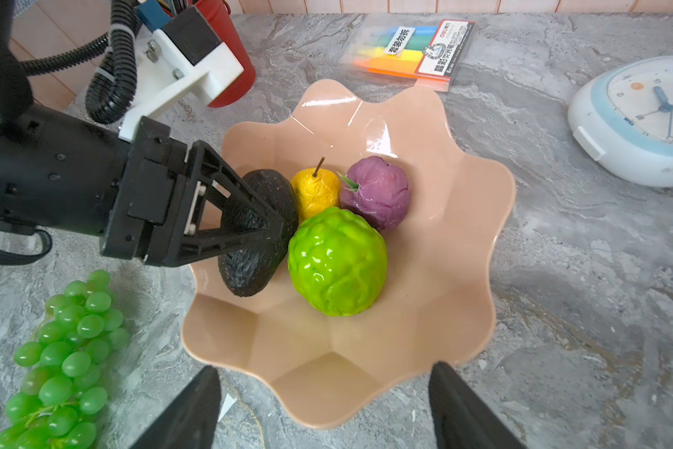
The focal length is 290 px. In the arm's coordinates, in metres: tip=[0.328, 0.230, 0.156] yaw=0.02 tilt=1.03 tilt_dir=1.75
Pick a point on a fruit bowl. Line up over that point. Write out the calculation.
Fruit bowl: pixel (328, 363)
Going straight down, the gripper lands at: (358, 388)
Error right in the picture ~ -0.022 m
Error up in the picture ~ 0.014 m
Picture right, in the arm's axes = (cos(yaw), sin(yaw)) = (cos(0.02), sin(0.02)) = (1.000, 0.020)
Picture up, in the arm's axes = (-sin(yaw), cos(yaw)) = (-0.020, 1.000)
Move = error right * picture right + error up * picture up = -0.022 * (1.000, 0.020) + 0.014 * (-0.020, 1.000) = (-0.022, 0.014) m
Goal = tip + move = (0.328, 0.230) + (-0.022, 0.014) = (0.306, 0.244) m
Distance to move = sqrt((-0.022)**2 + 0.014**2) = 0.026 m
Lined up before the move (within 0.02 m)? 0.026 >= 0.02, so no
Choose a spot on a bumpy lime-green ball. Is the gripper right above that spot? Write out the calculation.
Bumpy lime-green ball: pixel (336, 246)
Going straight down, the gripper lands at: (358, 388)
Error right in the picture ~ -0.006 m
Error up in the picture ~ 0.076 m
Picture right, in the arm's axes = (cos(yaw), sin(yaw)) = (cos(0.02), sin(0.02)) = (1.000, 0.020)
Picture up, in the arm's axes = (-sin(yaw), cos(yaw)) = (-0.020, 1.000)
Move = error right * picture right + error up * picture up = -0.006 * (1.000, 0.020) + 0.076 * (-0.020, 1.000) = (-0.008, 0.076) m
Goal = tip + move = (0.328, 0.230) + (-0.008, 0.076) = (0.320, 0.306) m
Distance to move = sqrt((-0.008)**2 + 0.076**2) = 0.076 m
Lined up (within 0.02 m)? 0.076 >= 0.02, so no
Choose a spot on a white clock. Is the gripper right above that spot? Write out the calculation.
White clock: pixel (660, 119)
Going straight down, the gripper lands at: (358, 388)
Error right in the picture ~ 0.230 m
Error up in the picture ~ 0.155 m
Picture right, in the arm's axes = (cos(yaw), sin(yaw)) = (cos(0.02), sin(0.02)) = (1.000, 0.020)
Picture up, in the arm's axes = (-sin(yaw), cos(yaw)) = (-0.020, 1.000)
Move = error right * picture right + error up * picture up = 0.230 * (1.000, 0.020) + 0.155 * (-0.020, 1.000) = (0.227, 0.160) m
Goal = tip + move = (0.328, 0.230) + (0.227, 0.160) = (0.555, 0.390) m
Distance to move = sqrt(0.227**2 + 0.160**2) = 0.278 m
Lined up (within 0.02 m)? 0.278 >= 0.02, so no
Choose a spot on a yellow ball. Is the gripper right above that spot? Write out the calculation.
Yellow ball: pixel (316, 190)
Going straight down, the gripper lands at: (358, 388)
Error right in the picture ~ -0.023 m
Error up in the picture ~ 0.130 m
Picture right, in the arm's axes = (cos(yaw), sin(yaw)) = (cos(0.02), sin(0.02)) = (1.000, 0.020)
Picture up, in the arm's axes = (-sin(yaw), cos(yaw)) = (-0.020, 1.000)
Move = error right * picture right + error up * picture up = -0.023 * (1.000, 0.020) + 0.130 * (-0.020, 1.000) = (-0.026, 0.130) m
Goal = tip + move = (0.328, 0.230) + (-0.026, 0.130) = (0.302, 0.360) m
Distance to move = sqrt((-0.026)**2 + 0.130**2) = 0.133 m
Lined up (within 0.02 m)? 0.133 >= 0.02, so no
